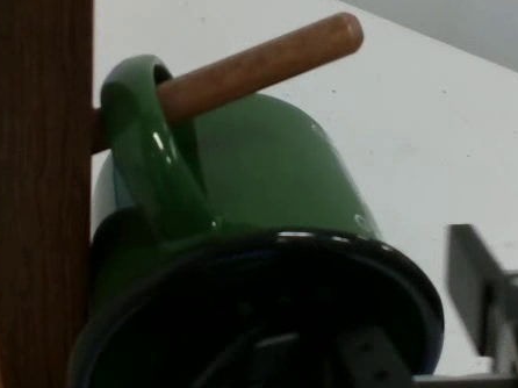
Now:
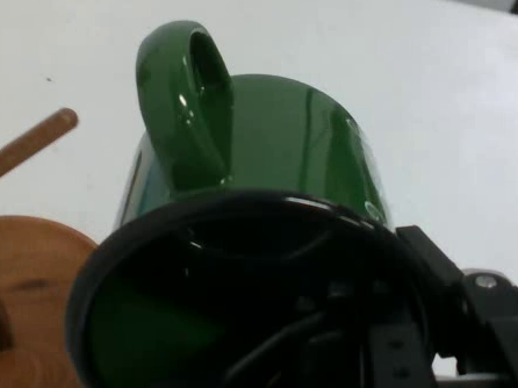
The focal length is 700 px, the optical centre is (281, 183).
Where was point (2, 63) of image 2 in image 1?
hidden
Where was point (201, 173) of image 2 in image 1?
moved
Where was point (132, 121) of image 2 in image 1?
hidden
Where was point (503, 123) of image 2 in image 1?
out of view
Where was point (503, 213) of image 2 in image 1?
out of view
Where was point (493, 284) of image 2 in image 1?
on the gripper
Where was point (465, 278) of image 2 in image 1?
on the gripper
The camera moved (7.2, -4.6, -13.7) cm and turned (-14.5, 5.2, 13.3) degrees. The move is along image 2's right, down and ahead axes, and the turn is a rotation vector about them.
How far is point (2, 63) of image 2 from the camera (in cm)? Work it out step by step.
Same point in image 1: hidden, so can't triangulate
Depth ≈ 51.9 cm
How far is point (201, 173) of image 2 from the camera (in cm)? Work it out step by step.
Same point in image 1: it moved, so can't triangulate
Depth ≈ 14.4 cm
